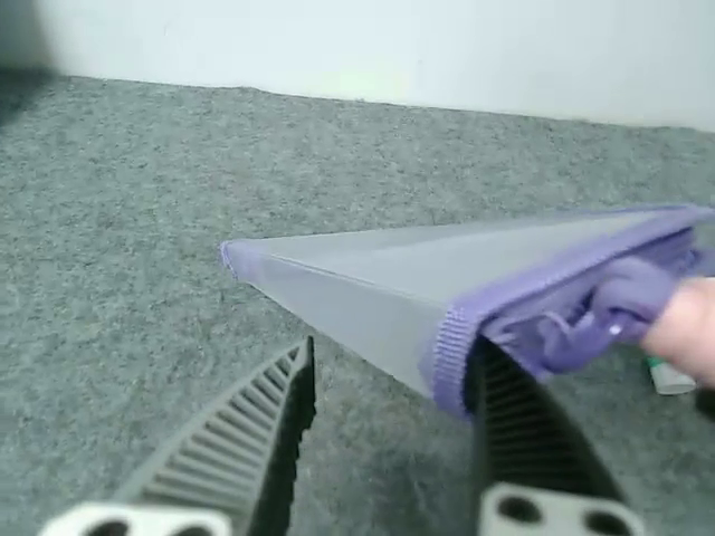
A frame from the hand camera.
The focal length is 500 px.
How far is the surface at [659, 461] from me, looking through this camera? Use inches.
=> 10.3
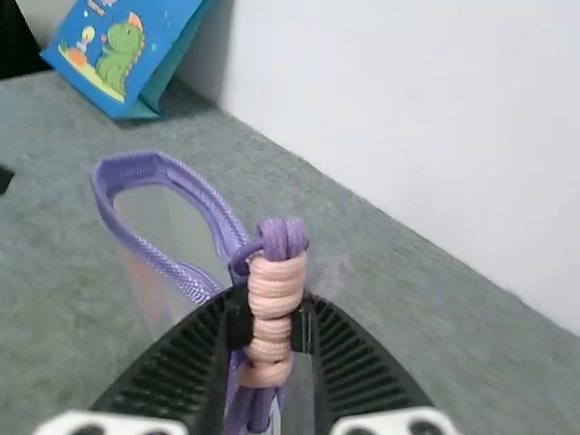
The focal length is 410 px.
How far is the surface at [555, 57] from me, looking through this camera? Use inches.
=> 14.4
